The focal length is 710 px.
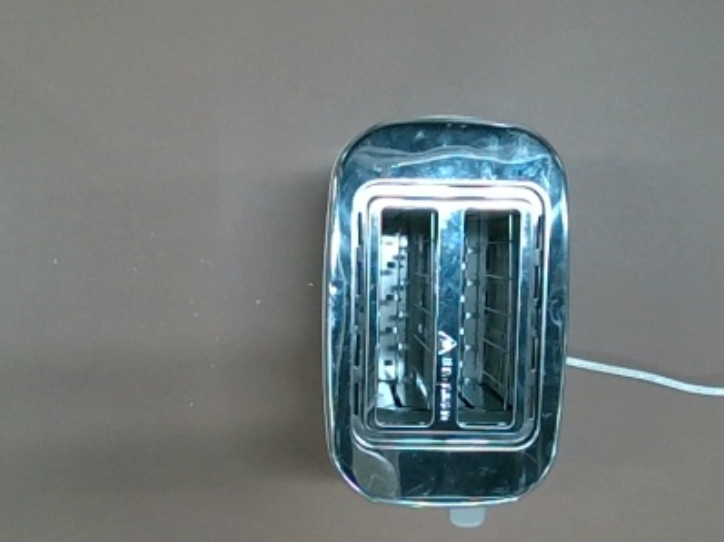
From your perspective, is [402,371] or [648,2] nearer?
[402,371]

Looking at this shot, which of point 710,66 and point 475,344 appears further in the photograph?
point 710,66

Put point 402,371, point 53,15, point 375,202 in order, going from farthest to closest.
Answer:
1. point 53,15
2. point 402,371
3. point 375,202

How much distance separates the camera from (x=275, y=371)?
62.3 cm

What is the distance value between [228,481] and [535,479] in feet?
0.971

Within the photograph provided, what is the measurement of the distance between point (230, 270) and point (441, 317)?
9.51 inches

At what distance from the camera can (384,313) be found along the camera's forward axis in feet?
1.829

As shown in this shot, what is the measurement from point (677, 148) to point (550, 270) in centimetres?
26.1

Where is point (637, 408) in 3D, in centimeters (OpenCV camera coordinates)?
(24.9, 12.4, 63.0)

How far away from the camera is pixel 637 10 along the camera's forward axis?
24.46 inches

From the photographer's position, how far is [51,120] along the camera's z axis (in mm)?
614

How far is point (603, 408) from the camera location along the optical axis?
62.9 centimetres

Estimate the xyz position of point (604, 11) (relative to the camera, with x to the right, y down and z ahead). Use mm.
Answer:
(210, -224, 621)

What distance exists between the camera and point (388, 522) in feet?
2.062

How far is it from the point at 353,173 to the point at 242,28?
25.0 centimetres

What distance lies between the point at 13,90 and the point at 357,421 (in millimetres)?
425

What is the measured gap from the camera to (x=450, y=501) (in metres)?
0.452

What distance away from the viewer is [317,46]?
0.617 m

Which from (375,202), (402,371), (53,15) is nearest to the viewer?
(375,202)

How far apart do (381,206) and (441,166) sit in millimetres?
44

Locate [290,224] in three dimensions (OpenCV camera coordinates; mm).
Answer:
(-63, -40, 620)

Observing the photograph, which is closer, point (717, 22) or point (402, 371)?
point (402, 371)

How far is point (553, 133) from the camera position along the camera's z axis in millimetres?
622
